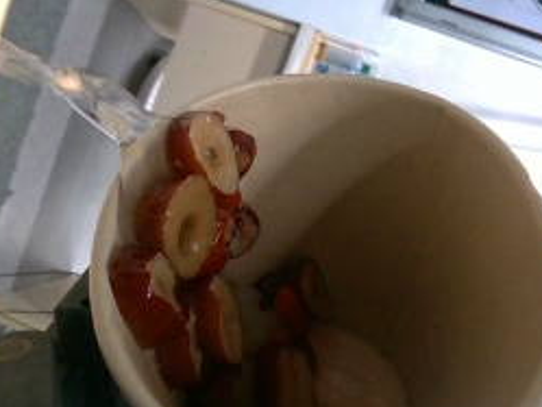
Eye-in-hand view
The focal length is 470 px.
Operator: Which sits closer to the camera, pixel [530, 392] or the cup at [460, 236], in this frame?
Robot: Pixel [530, 392].
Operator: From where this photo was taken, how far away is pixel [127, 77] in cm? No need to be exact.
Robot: 187 centimetres.
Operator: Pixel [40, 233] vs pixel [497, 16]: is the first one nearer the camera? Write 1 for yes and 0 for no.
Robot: 0
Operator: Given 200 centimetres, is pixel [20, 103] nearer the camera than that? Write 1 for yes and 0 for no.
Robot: 1
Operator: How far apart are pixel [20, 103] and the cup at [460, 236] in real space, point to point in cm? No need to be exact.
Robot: 150 centimetres.
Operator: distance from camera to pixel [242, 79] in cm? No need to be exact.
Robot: 144 centimetres.
